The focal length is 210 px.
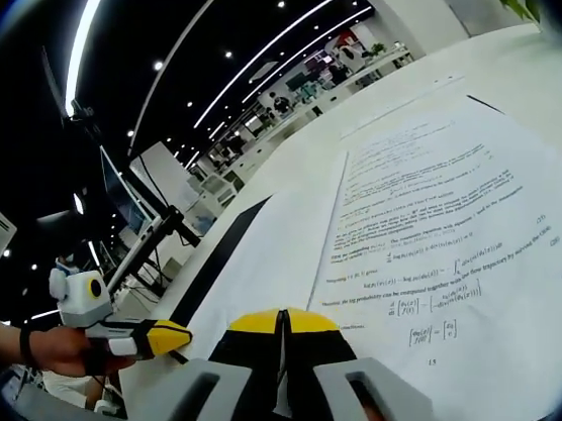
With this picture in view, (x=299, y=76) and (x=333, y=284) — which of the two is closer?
(x=333, y=284)

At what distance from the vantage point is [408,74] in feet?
1.591

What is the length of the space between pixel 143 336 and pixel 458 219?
0.287m

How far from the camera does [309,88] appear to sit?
4.811 meters

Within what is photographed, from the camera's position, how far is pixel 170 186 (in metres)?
4.120

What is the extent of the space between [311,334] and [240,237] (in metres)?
0.291

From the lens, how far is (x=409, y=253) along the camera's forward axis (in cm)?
9.8

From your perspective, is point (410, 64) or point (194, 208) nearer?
point (410, 64)

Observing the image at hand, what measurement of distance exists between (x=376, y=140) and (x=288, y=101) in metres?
5.463

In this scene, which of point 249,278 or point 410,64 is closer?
point 249,278

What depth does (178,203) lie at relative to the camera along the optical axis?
407.9cm

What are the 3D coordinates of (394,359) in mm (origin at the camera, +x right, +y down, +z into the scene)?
(46, 59, 61)

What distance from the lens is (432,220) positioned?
0.101 m

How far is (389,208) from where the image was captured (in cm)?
13.7

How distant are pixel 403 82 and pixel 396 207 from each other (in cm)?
52.6

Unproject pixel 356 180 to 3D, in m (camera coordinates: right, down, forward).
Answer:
(0.076, -0.031, 0.206)

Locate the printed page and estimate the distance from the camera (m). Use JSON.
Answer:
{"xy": [433, 225], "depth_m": 0.098}

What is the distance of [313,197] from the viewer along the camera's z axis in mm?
252
